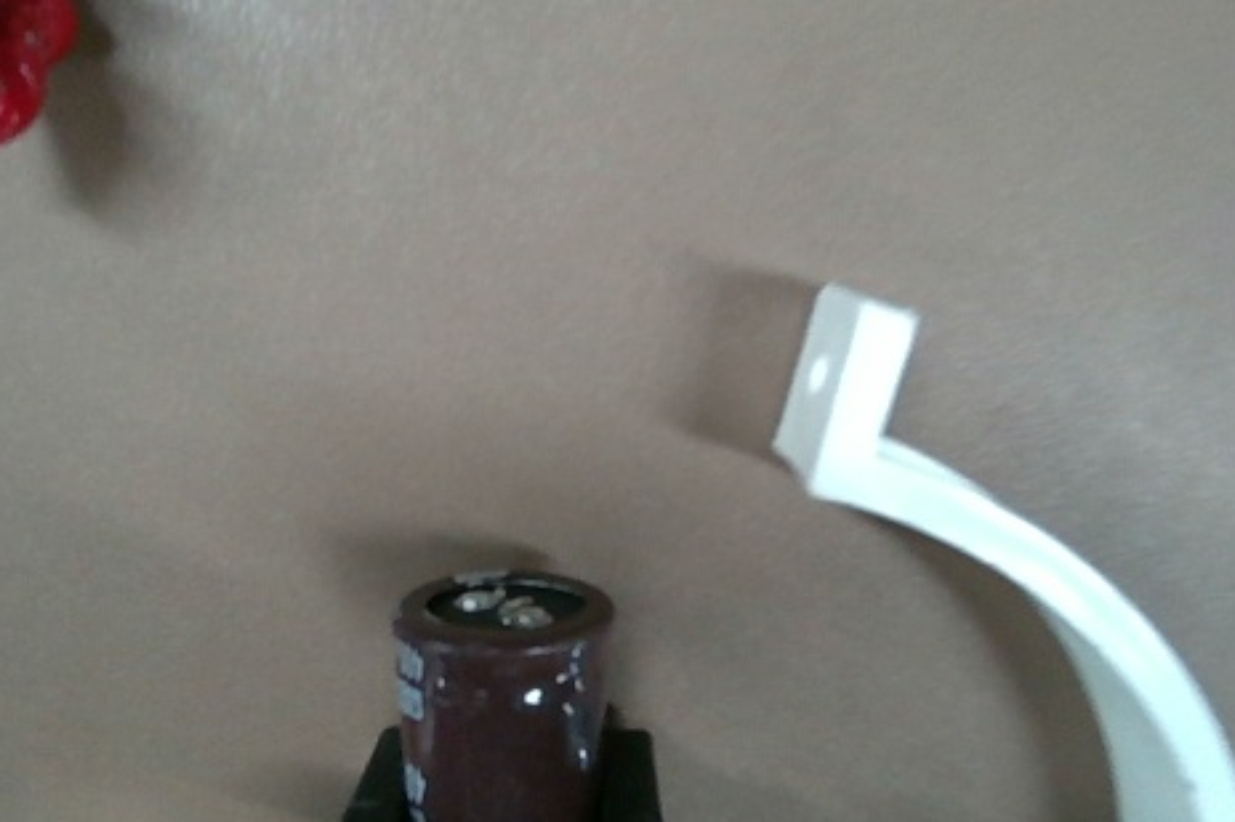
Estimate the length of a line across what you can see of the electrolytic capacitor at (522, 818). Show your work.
Actual size ≈ 2.5 cm
Edge pixels: (408, 818), (600, 818)
Size in the image = 600 - 408 = 192 px
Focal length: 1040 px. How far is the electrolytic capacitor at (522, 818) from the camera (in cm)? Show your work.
Depth = focal length · actual size / size in the image = 1040 · 2.5 / 192 = 13.5 cm
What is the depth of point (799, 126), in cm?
14.8
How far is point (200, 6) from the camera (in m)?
0.14
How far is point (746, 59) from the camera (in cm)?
14.6
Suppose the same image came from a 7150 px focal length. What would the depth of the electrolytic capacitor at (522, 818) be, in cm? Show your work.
Depth = focal length · actual size / size in the image = 7150 · 2.5 / 192 = 93.1 cm
